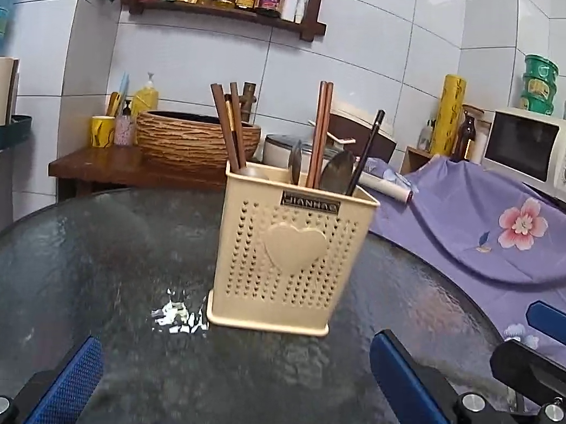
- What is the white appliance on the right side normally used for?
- Heating food
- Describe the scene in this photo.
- A cream plastic holder with chopsticks and other utensils stands on a dark, glossy round table, with a few small pale scraps beside it. Behind it are a wooden counter with a woven-look basin and bottles, a purple cloth with a pink flower, and a white tiled wall. Blue-padded gripper fingers show at the bottom edge.
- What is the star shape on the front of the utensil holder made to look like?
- It's a heart, not a star.
- What's the actual width across the cream perforated utensil holder at (290,254) in cm?
- Looks like 13.1 centimeters.
